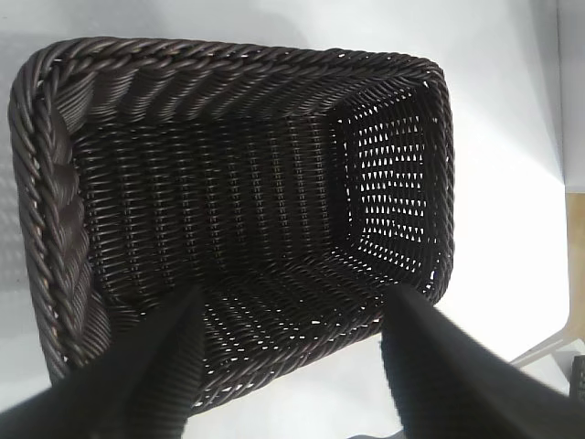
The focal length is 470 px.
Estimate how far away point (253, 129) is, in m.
0.37
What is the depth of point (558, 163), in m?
0.66
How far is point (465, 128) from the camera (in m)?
0.53
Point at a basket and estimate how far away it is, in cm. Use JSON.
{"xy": [228, 201], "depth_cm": 35.8}
